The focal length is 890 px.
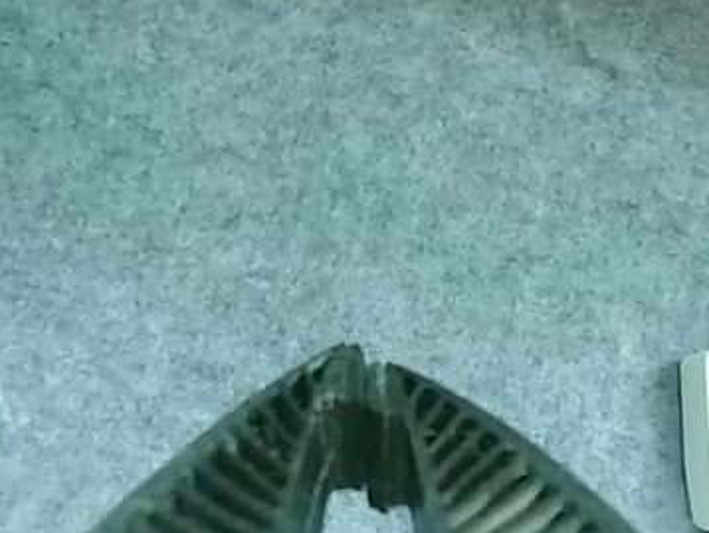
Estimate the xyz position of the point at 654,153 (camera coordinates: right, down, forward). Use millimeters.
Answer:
(93, -35, 268)

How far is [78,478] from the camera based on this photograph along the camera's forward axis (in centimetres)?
23.4

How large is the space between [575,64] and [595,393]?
102mm

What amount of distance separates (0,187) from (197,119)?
5.3cm

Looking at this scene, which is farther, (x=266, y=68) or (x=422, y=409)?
(x=266, y=68)

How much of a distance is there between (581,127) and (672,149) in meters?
0.030

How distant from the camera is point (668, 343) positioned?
256 mm

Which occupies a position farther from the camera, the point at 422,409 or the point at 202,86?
the point at 202,86

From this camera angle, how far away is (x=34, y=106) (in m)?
0.252

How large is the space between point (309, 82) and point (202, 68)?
3.0cm

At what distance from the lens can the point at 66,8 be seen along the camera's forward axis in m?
0.259

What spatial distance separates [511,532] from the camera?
0.304 feet

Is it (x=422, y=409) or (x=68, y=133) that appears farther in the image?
(x=68, y=133)

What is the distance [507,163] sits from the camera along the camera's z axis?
0.263m

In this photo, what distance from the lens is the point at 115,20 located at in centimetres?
26.0

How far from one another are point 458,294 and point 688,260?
2.84 inches

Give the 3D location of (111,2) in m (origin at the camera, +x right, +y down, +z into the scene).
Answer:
(-0.069, -0.076, 0.261)

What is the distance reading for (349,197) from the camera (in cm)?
25.6

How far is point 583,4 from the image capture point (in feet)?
0.906

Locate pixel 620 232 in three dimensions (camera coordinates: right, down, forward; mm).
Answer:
(80, -10, 262)

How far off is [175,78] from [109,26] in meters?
0.024
